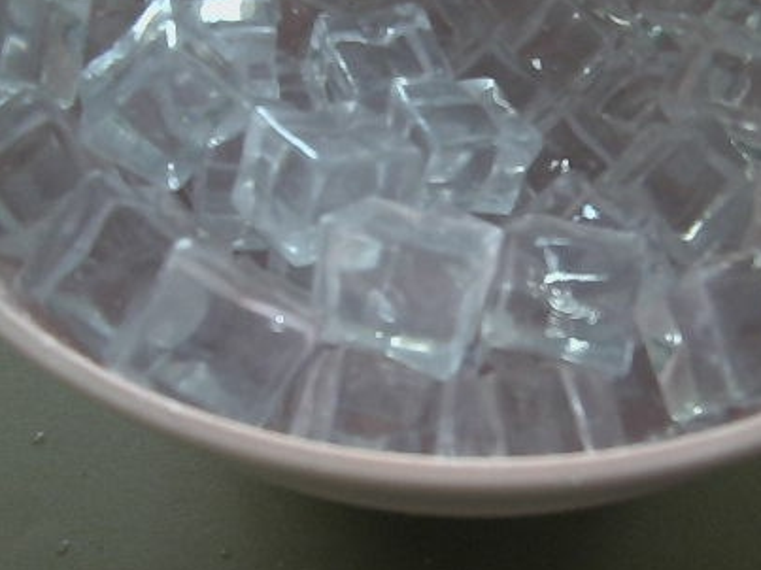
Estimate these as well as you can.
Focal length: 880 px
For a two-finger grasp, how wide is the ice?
2.7 cm

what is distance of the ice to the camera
14.6 cm

